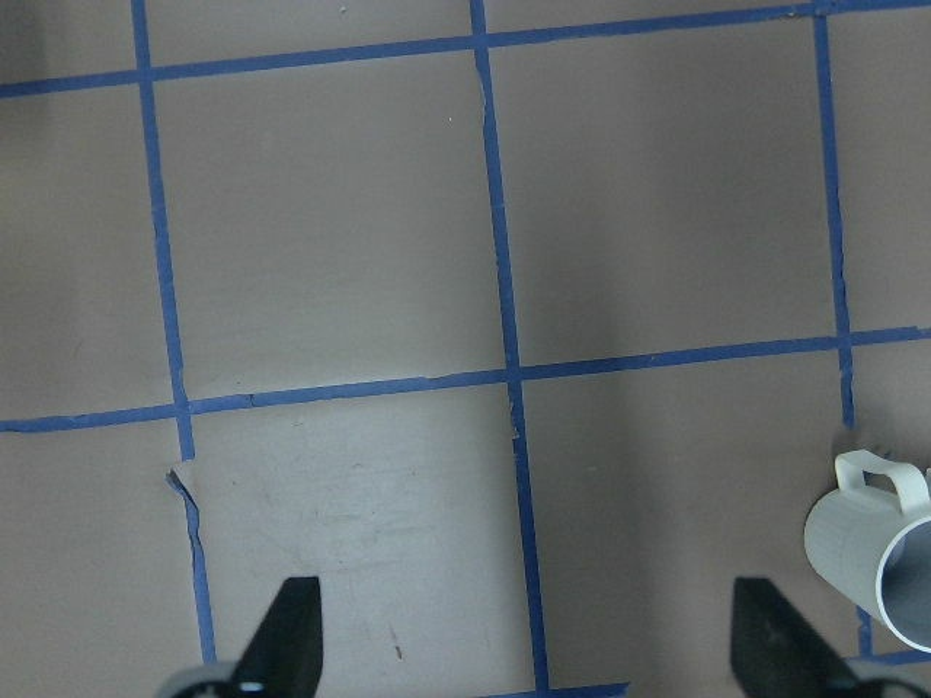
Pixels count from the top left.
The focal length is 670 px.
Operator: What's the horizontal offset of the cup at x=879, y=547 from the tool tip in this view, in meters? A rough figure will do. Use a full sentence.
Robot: Measured sideways from the fingers, the position of the cup at x=879, y=547 is 0.23 m right.
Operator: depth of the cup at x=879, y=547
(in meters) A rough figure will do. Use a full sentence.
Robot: The cup at x=879, y=547 lies at roughly 0.40 m from the camera.
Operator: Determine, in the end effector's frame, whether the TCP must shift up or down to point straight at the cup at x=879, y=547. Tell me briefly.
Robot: Move down.
